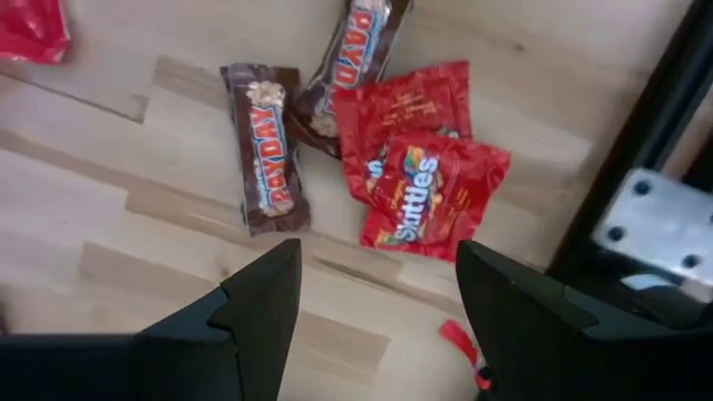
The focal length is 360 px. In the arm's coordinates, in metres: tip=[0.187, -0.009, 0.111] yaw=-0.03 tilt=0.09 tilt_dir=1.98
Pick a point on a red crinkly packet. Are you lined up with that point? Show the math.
Red crinkly packet: pixel (441, 178)
Spot straight below the gripper: (380, 179)
Offset right in the picture ≈ 0.036 m
Offset up in the picture ≈ 0.001 m
Picture right, in the arm's axes = (cos(yaw), sin(yaw)) = (cos(-0.03), sin(-0.03)) = (1.000, -0.030)
Picture up, in the arm's axes = (-sin(yaw), cos(yaw)) = (0.030, 1.000)
Move = offset right × picture right + offset up × picture up = 0.036 × (1.000, -0.030) + 0.001 × (0.030, 1.000) = (0.036, 0.000) m
New position = tip + move = (0.187, -0.009) + (0.036, 0.000) = (0.223, -0.009) m
Distance to move = √(0.036² + 0.000²) = 0.036 m
Lined up (within 0.02 m)? 0.036 ≥ 0.02, so no
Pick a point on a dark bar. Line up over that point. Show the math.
Dark bar: pixel (680, 82)
Spot straight below the gripper: (380, 179)
Offset right in the picture ≈ 0.168 m
Offset up in the picture ≈ 0.056 m
Picture right, in the arm's axes = (cos(yaw), sin(yaw)) = (cos(-0.03), sin(-0.03)) = (1.000, -0.030)
Picture up, in the arm's axes = (-sin(yaw), cos(yaw)) = (0.030, 1.000)
Move = offset right × picture right + offset up × picture up = 0.168 × (1.000, -0.030) + 0.056 × (0.030, 1.000) = (0.170, 0.051) m
New position = tip + move = (0.187, -0.009) + (0.170, 0.051) = (0.357, 0.042) m
Distance to move = √(0.170² + 0.051²) = 0.177 m
Lined up before the move (within 0.02 m)? 0.177 ≥ 0.02, so no
